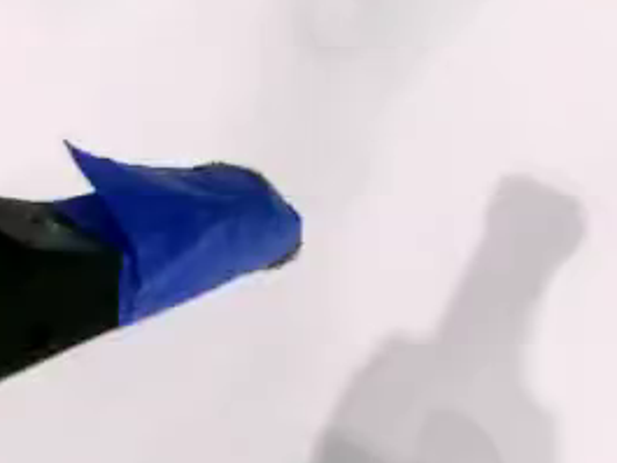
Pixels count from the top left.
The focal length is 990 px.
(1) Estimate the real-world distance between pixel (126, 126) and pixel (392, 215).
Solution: Looks like 6.8 cm.
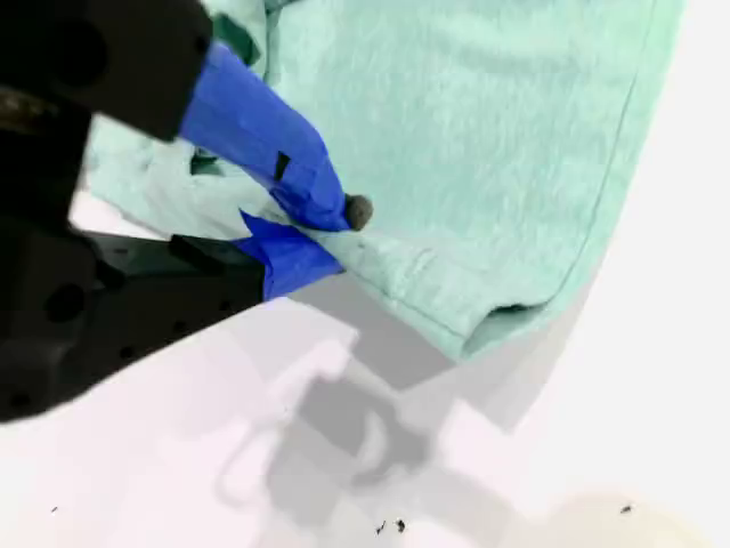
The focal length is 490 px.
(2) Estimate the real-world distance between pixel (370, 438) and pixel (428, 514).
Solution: Looks like 2.7 cm.
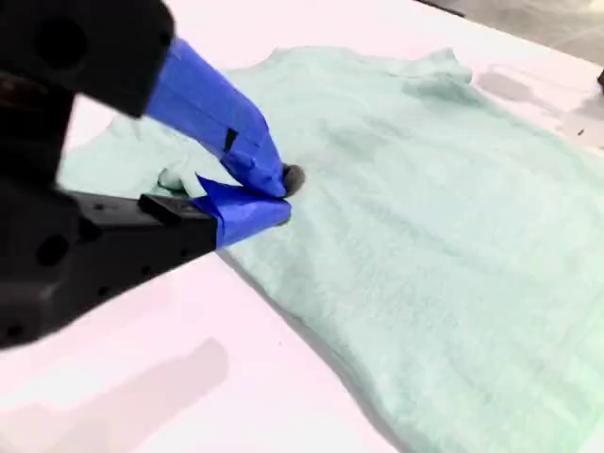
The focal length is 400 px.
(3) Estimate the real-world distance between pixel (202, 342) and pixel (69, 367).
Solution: Looks like 4.1 cm.
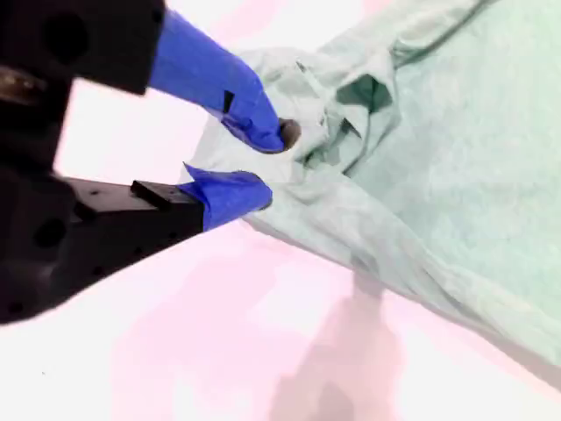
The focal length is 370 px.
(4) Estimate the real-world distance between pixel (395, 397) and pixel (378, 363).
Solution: Looks like 1.3 cm.
